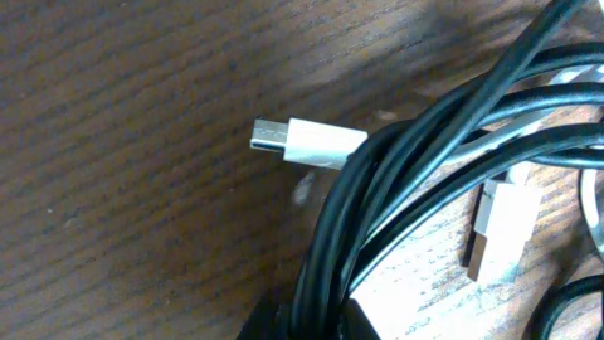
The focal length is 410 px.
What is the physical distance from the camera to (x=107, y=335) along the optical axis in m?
0.090

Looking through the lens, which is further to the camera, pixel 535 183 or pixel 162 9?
pixel 535 183

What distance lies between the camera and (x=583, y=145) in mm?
86

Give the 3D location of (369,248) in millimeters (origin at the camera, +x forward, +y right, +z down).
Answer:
(86, 14, 17)

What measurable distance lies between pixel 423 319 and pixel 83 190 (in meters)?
0.086

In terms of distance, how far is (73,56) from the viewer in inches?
3.03

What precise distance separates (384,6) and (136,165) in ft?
0.200

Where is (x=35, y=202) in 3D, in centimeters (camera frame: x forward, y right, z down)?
(8.1, -5.3, 0.6)

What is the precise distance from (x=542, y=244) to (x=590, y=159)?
3.2 centimetres

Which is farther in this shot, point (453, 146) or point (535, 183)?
point (535, 183)

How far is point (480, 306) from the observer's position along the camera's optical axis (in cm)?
10.8

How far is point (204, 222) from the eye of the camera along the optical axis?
0.089 meters

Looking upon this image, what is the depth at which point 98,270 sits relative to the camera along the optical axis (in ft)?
0.283

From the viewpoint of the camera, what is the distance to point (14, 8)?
7.3 cm

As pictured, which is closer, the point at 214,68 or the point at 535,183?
the point at 214,68

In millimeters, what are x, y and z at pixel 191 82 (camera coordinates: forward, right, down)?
(82, -22, -17)

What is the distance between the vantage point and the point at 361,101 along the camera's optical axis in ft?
0.294

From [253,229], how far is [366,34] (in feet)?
0.160

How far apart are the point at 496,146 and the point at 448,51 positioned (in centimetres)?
2.4

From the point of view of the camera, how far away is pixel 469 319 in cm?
10.8

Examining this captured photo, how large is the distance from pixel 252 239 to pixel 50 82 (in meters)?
0.050
